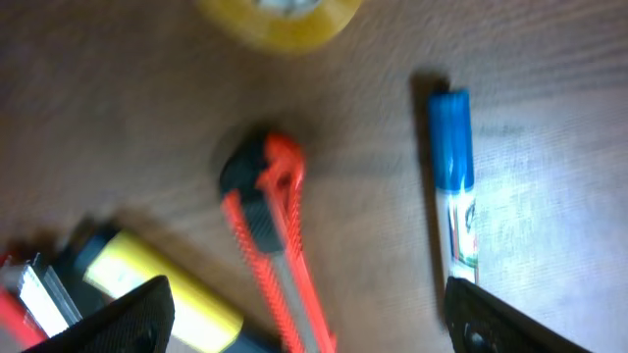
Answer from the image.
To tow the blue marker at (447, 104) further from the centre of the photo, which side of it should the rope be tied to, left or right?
Right.
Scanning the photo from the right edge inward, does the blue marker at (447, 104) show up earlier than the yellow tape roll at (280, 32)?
Yes.
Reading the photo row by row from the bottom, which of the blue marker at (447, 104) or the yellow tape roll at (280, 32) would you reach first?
The blue marker.
